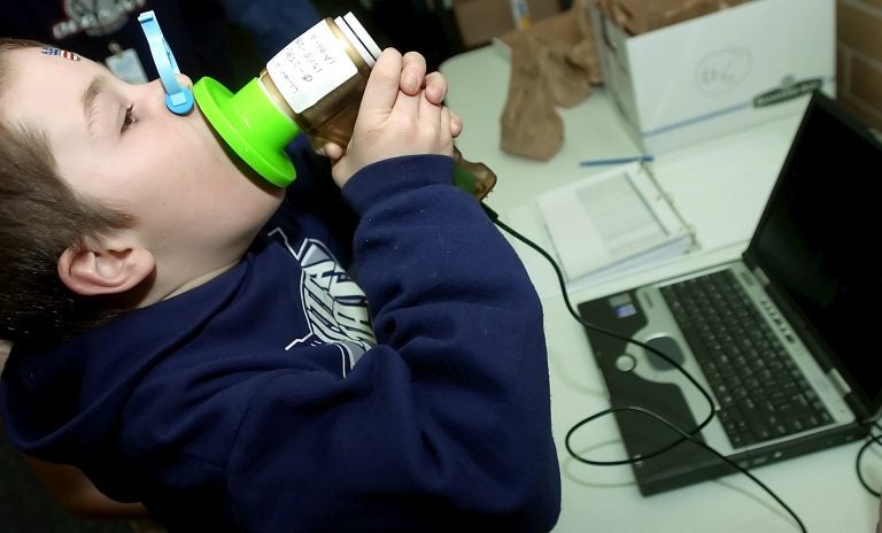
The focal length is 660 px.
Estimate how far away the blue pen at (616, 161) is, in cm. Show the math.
Edges: (579, 164), (654, 158)
Physical size across the line of sight ≈ 13.7 cm
Size in pixels = √((654 - 579)² + (164 - 158)²) = 75 px
Distance = focal length × physical size / size in pixels = 660 × 13.7 / 75 = 120.6 cm
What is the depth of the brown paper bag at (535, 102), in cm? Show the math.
Edges: (531, 44), (531, 160)
Physical size across the line of sight ≈ 22.3 cm
Size in pixels = 160 - 44 = 116 px
Distance = focal length × physical size / size in pixels = 660 × 22.3 / 116 = 126.9 cm
